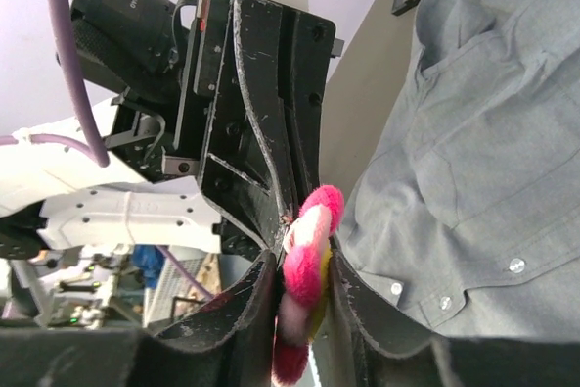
[request] In this photo, is the garment at pixel x=487, y=201 on the left or the right side of the gripper?
[reply] right
[request] As seen in the frame, on which horizontal side of the fingertips is the pale button at pixel x=518, y=265?
[reply] right
[request] Toward the pale button at pixel x=518, y=265 in the image: is the garment at pixel x=487, y=201 moved up or down?
[reply] down
